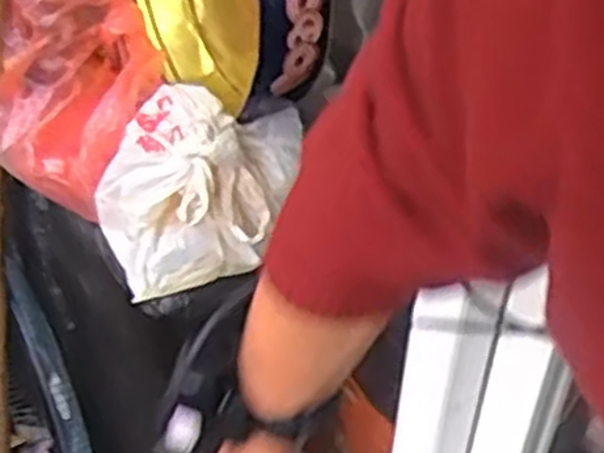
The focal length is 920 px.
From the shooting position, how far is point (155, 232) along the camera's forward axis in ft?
2.644

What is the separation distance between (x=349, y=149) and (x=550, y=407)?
500 millimetres

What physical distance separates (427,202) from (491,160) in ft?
0.251

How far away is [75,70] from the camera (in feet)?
2.881

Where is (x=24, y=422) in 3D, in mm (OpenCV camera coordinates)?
(-445, 313, 1443)

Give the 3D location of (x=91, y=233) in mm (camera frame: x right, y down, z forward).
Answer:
(-212, 7, 915)

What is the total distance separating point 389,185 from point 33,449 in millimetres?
1237

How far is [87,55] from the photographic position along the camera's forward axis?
87.5cm

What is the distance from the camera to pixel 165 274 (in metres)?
0.814

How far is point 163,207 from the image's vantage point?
79.2 cm

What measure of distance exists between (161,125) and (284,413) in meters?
0.401

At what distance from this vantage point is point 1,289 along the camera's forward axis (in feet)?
3.405

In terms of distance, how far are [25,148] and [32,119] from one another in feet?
0.143

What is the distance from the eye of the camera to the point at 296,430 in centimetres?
50.2

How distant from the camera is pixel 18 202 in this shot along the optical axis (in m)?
0.963

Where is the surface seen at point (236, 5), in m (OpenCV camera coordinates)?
(-0.065, -0.214, 0.902)

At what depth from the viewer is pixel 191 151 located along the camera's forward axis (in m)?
0.782
